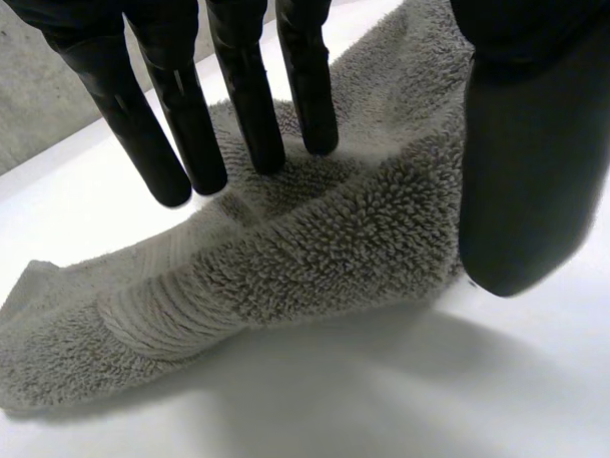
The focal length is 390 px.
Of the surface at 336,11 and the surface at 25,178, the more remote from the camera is the surface at 336,11.
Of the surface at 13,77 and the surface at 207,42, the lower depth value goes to the surface at 13,77.
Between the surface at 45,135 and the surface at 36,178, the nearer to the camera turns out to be the surface at 36,178.
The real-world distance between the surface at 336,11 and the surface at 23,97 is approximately fifty-one centimetres.
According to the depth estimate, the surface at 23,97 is fifty-six centimetres from the camera.
